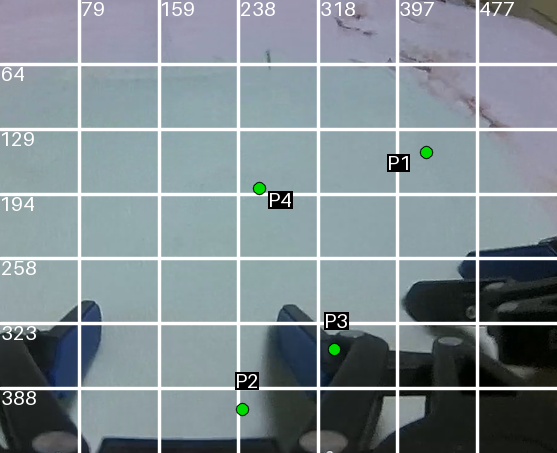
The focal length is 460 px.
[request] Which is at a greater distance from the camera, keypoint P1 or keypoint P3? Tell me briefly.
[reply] Keypoint P1, by depth.
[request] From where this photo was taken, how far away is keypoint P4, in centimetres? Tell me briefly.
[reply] Roughly 23.7 centimeters from the viewpoint.
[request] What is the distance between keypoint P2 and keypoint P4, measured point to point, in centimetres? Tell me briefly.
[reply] Estimated: 12.1 centimeters.
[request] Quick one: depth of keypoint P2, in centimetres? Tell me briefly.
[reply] Depth: 14.8 centimeters.
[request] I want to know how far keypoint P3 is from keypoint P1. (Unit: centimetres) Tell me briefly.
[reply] Close to 23.4 centimeters.
